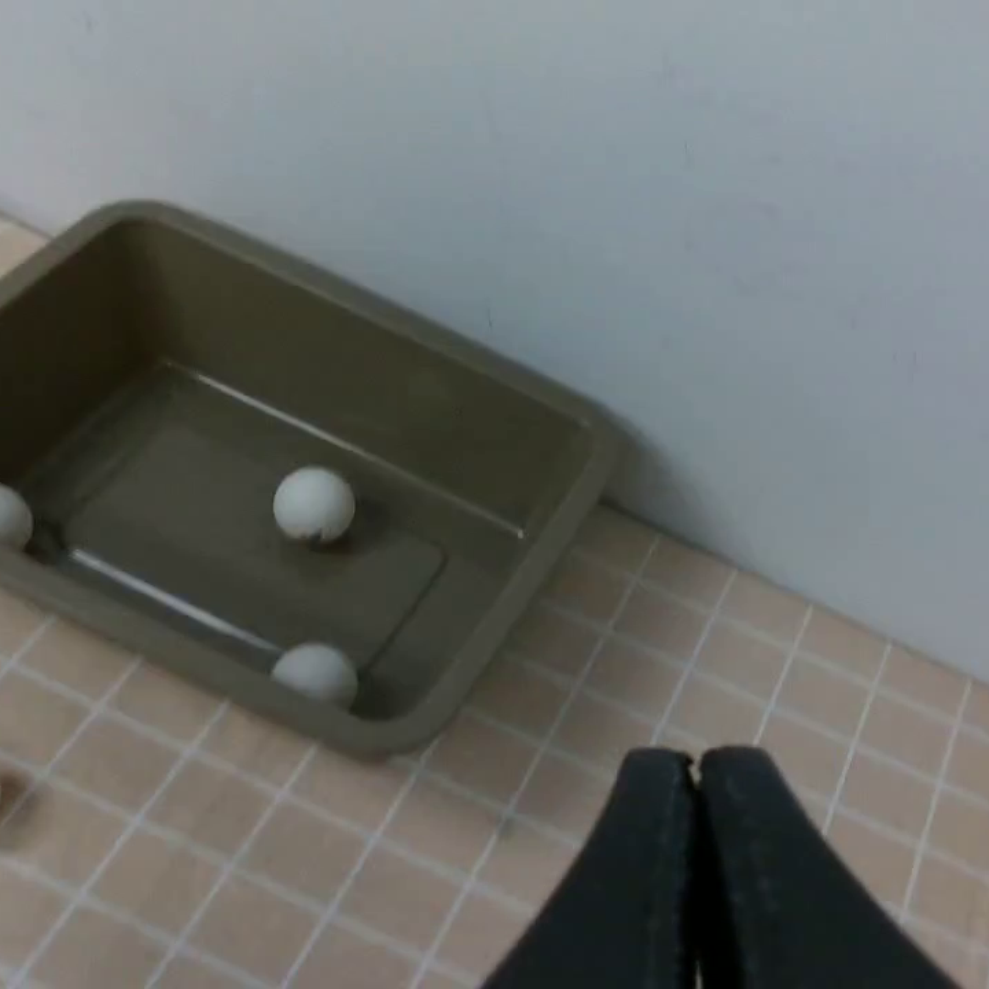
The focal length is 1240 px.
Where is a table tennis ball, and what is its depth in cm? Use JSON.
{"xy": [313, 496], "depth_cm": 62.8}
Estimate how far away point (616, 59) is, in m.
0.50
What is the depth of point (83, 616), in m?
0.51
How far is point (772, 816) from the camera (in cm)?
9.9
